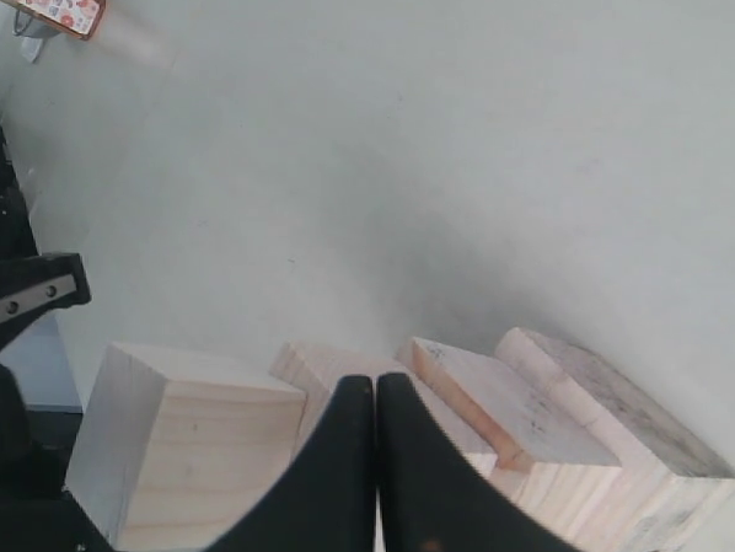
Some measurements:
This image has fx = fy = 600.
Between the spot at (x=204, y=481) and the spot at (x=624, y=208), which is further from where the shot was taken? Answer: the spot at (x=624, y=208)
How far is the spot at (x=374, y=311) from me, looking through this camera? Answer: about 0.417 m
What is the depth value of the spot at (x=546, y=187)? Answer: about 0.345 m
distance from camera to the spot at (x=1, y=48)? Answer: about 1.619 m
